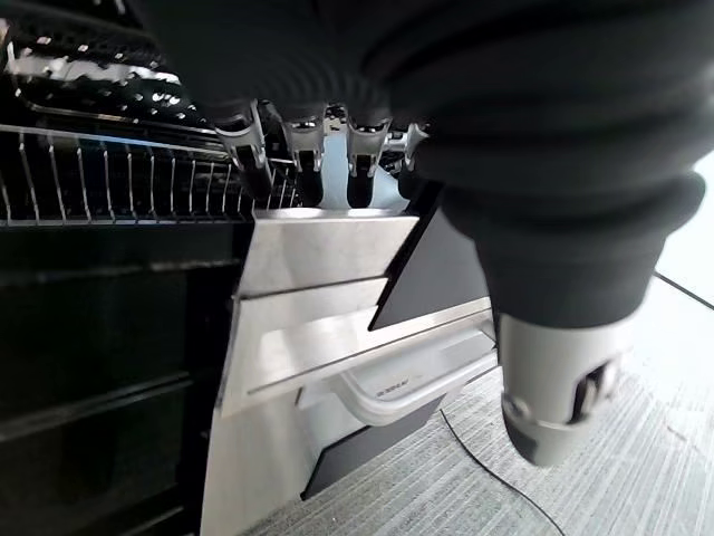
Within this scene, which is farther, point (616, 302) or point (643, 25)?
point (616, 302)

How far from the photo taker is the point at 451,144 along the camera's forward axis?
6.3cm

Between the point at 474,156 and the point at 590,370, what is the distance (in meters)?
0.055

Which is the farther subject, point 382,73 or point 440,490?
point 440,490

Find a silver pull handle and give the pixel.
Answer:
(385, 391)

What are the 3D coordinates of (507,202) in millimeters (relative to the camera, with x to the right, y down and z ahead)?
(26, -15, 63)

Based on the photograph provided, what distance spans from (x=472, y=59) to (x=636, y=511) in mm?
1187

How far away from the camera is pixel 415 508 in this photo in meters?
0.678

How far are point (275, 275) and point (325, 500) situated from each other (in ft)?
2.011

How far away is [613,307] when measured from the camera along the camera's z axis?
0.070 meters

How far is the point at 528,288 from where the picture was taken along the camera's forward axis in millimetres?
72

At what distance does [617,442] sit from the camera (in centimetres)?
103.3

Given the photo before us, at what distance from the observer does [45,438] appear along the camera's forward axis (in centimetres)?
17.1

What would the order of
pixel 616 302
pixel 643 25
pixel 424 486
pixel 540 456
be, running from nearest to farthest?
1. pixel 643 25
2. pixel 616 302
3. pixel 540 456
4. pixel 424 486

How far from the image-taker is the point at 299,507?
2.000ft

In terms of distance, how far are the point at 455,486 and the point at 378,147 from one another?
0.795 metres

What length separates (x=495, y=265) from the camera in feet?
0.240

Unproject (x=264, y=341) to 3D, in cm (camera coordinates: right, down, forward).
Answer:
(-5.4, 3.0, 19.0)
